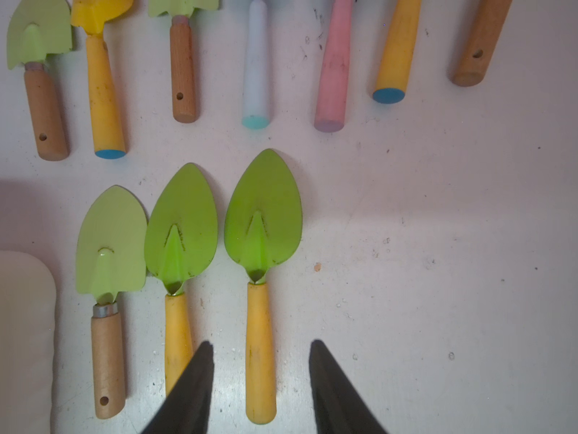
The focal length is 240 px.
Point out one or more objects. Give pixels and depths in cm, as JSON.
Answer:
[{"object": "yellow handle", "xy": [259, 347], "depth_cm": 19.1}]

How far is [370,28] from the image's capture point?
0.243m

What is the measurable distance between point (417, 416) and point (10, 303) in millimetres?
330

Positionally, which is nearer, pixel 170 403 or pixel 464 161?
pixel 170 403

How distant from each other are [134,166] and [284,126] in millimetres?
153

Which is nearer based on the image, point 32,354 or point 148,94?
point 32,354

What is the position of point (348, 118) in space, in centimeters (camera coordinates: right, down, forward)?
(5.3, -8.6, 23.5)

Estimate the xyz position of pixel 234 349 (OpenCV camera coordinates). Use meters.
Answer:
(-0.050, 0.112, 0.216)

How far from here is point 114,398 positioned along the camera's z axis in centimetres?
19.0

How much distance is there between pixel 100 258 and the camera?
20.2 centimetres

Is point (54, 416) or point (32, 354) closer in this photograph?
point (32, 354)

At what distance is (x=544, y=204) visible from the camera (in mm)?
235

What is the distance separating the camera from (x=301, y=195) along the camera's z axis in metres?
0.228

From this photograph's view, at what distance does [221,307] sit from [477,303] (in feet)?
0.725

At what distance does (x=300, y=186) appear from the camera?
229 millimetres

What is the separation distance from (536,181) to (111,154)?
0.382 meters

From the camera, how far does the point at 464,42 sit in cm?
24.4

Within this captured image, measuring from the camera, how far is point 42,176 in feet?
0.718
